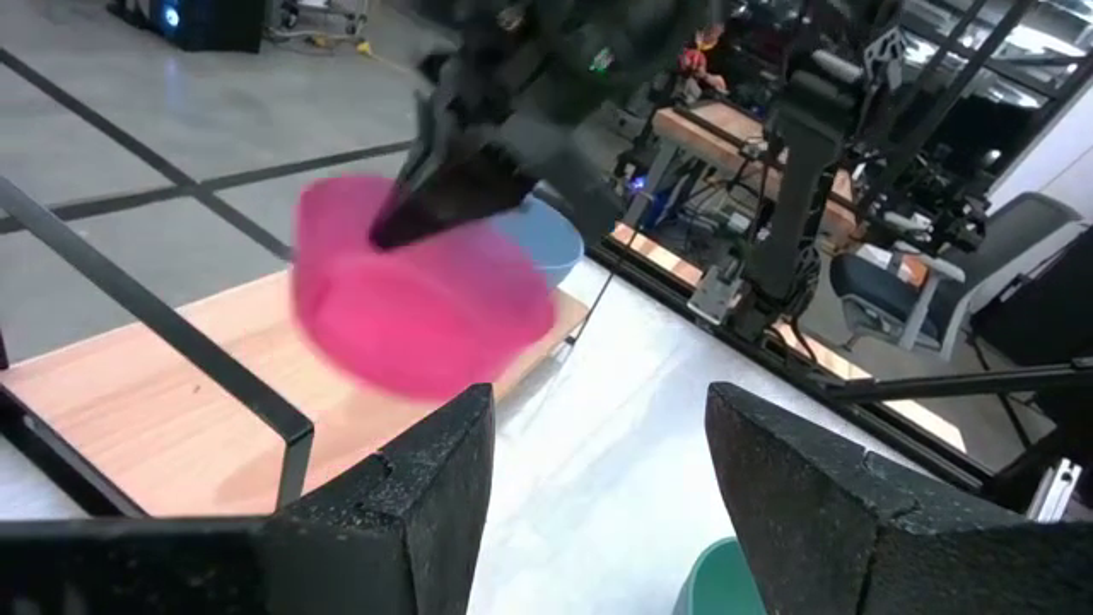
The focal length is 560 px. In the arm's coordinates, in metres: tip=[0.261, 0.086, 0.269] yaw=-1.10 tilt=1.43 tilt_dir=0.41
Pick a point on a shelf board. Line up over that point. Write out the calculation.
Shelf board: pixel (154, 410)
Going straight down, the gripper lands: below the picture
Gap right in the picture ≈ -0.164 m
Gap up in the picture ≈ 0.152 m
Picture right, in the arm's axes = (cos(yaw), sin(yaw)) = (cos(-1.10), sin(-1.10)) = (0.454, -0.891)
Picture up, in the arm's axes = (-sin(yaw), cos(yaw)) = (0.891, 0.454)
Move = gap right × picture right + gap up × picture up = -0.164 × (0.454, -0.891) + 0.152 × (0.891, 0.454) = (0.061, 0.215) m
Goal = tip + move = (0.261, 0.086) + (0.061, 0.215) = (0.322, 0.301) m
Length of the move = √(0.061² + 0.215²) = 0.223 m
Lined up to begin with (within 0.02 m)? 0.223 ≥ 0.02, so no
